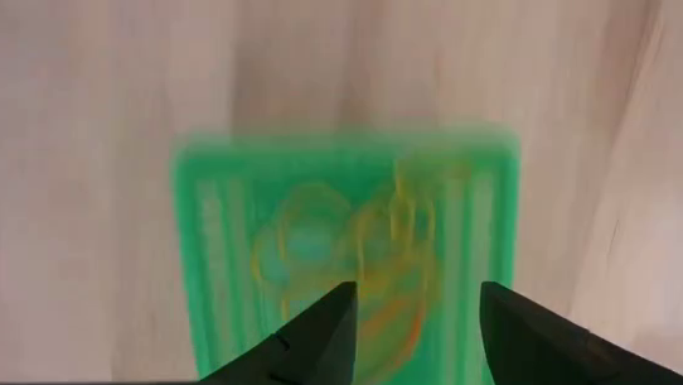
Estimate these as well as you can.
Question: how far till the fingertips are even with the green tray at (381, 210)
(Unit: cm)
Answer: 8.9 centimetres.

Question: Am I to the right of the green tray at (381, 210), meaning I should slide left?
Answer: Yes.

